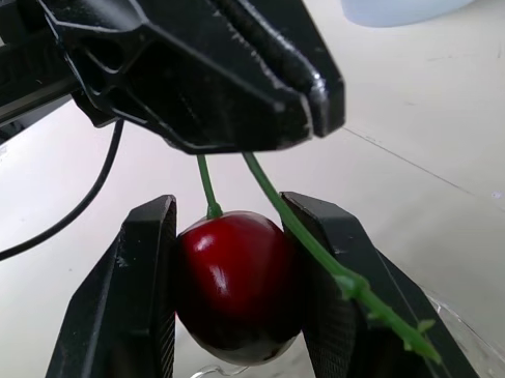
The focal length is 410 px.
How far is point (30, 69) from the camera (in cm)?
10.6
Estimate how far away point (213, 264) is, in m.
0.074
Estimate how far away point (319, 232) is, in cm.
7.4
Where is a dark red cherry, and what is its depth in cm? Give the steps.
Position in the image: (235, 283)
Endpoints: (174, 261), (297, 261)
Size in the image = 297 - 174 = 123 px
Actual size ≈ 2.3 cm
Distance = focal length × actual size / size in the image = 410 × 2.3 / 123 = 7.7 cm
